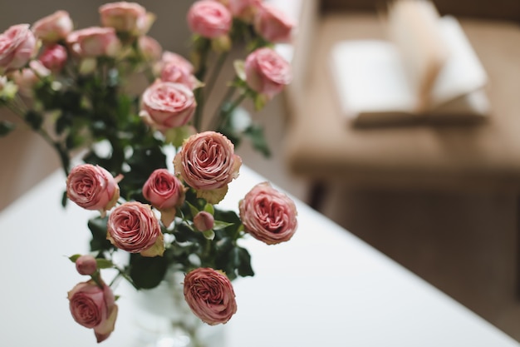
narrower than 4 inches, the rose bud at <208, 165>? Answer in JSON.
Answer: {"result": true}
Please tell me the depth of the rose bud at <208, 165> as seen from the camera. (in inches) Answer in JSON.
Answer: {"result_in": 23.2}
Hey, how wide's the green leaf at <147, 270>? (in inches) Answer in JSON.
Answer: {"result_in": 1.1}
